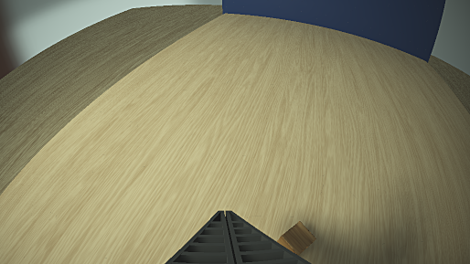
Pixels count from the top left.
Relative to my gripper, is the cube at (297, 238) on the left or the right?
right
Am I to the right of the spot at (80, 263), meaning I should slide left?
yes
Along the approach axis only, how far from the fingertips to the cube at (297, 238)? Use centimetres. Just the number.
2.8
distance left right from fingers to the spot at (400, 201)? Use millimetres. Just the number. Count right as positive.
231
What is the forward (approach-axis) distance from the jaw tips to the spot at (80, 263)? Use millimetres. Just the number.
29
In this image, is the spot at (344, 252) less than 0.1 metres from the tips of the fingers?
no
